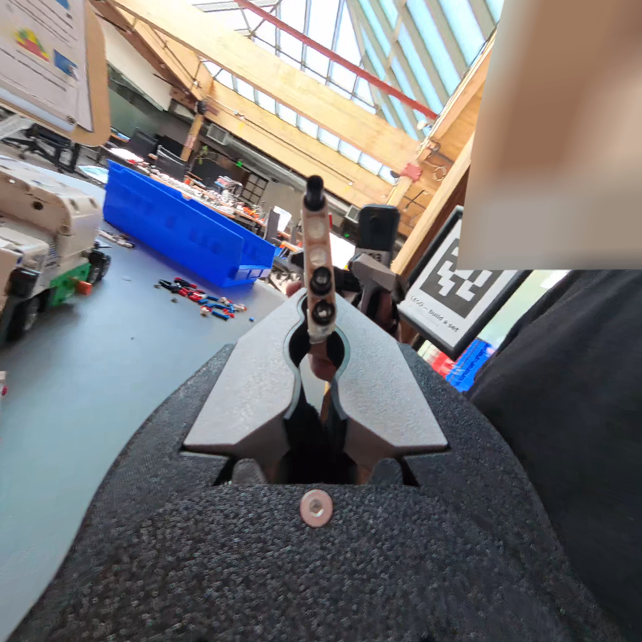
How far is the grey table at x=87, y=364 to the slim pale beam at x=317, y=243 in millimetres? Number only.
214
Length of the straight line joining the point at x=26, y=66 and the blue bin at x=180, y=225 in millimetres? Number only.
260
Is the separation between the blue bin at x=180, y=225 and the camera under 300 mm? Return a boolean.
False
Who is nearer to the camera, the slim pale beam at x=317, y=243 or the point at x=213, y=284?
slim pale beam at x=317, y=243
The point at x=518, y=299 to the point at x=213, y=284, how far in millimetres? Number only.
3184
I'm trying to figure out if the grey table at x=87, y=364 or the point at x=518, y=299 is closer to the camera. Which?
grey table at x=87, y=364
